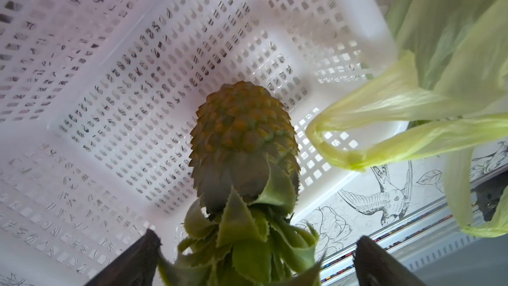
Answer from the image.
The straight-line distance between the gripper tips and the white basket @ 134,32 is 23 cm.
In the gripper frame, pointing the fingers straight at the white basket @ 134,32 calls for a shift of 13 cm to the left and 8 cm up.
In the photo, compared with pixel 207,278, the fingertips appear higher.
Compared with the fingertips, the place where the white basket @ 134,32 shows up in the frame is higher.
